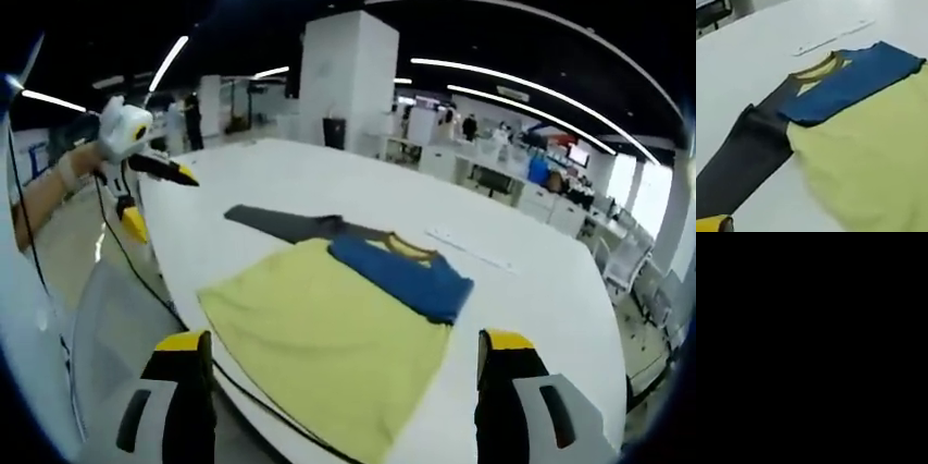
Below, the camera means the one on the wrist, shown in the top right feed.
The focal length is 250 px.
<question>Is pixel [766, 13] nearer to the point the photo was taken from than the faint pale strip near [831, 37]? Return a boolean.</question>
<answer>False</answer>
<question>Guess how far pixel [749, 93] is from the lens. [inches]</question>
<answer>Pixel [749, 93] is at a depth of 21.4 inches.</answer>
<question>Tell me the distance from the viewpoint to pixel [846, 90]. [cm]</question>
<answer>The estimated depth of pixel [846, 90] from the camera is 45.9 centimeters.</answer>
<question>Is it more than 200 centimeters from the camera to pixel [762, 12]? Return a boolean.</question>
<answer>False</answer>
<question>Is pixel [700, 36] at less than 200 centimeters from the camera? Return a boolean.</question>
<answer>False</answer>
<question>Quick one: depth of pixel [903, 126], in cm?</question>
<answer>From the viewpoint of this photo, pixel [903, 126] is 36.4 centimeters away.</answer>
